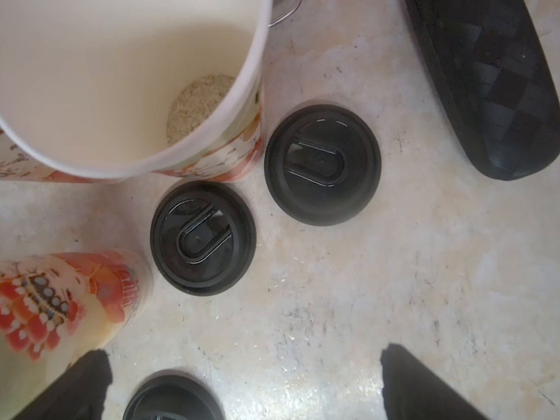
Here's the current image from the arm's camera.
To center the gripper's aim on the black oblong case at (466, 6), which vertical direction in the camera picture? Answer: up
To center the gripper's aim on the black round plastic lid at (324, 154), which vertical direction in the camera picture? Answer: up
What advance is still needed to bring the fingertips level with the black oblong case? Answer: 16.7 cm
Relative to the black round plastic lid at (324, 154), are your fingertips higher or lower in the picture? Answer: lower
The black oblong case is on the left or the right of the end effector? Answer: right
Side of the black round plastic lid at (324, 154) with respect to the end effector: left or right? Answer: right
